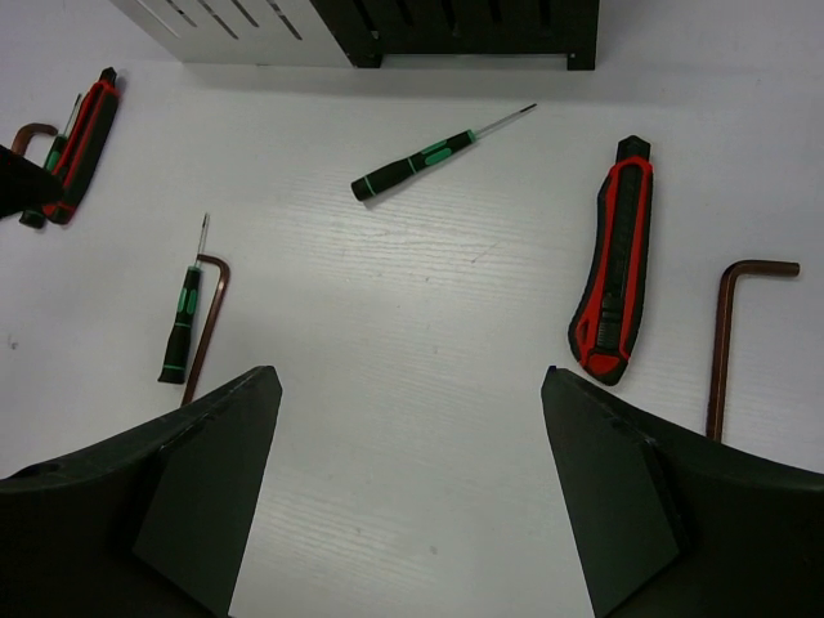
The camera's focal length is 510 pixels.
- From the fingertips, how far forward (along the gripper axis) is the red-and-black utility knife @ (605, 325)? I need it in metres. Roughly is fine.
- 0.11 metres
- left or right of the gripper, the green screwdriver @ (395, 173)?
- left
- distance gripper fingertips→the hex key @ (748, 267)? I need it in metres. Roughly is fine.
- 0.26 metres
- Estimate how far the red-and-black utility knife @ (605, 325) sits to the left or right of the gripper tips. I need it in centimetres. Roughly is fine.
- 12 centimetres right
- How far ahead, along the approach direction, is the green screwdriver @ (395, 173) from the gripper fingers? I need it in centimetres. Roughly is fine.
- 24 centimetres
